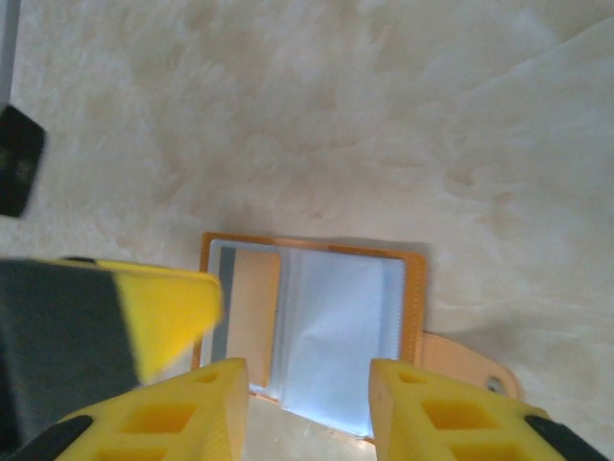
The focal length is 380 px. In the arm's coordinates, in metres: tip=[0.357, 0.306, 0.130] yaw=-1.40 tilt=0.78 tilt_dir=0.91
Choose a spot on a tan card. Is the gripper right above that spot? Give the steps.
Tan card: at (251, 303)
Where the gripper would land: (435, 322)
Gap right in the picture ≈ -0.117 m
Gap up in the picture ≈ 0.006 m
Picture right, in the arm's axes = (cos(yaw), sin(yaw)) = (cos(-1.40), sin(-1.40)) = (0.170, -0.985)
Picture up, in the arm's axes = (-sin(yaw), cos(yaw)) = (0.985, 0.170)
Move = gap right × picture right + gap up × picture up = -0.117 × (0.170, -0.985) + 0.006 × (0.985, 0.170) = (-0.014, 0.116) m
Target = tip + move = (0.357, 0.306) + (-0.014, 0.116) = (0.343, 0.422) m
Distance to move = √((-0.014)² + 0.116²) = 0.117 m
Lined up (within 0.02 m)? 0.117 ≥ 0.02, so no
